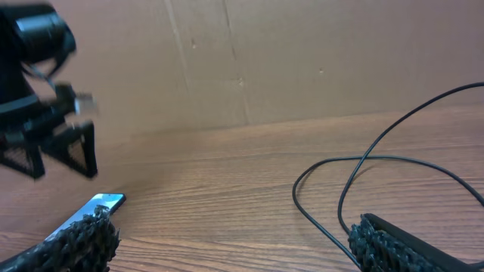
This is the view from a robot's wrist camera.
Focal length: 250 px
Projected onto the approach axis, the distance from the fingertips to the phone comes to 28.3 cm.
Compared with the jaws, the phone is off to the left.
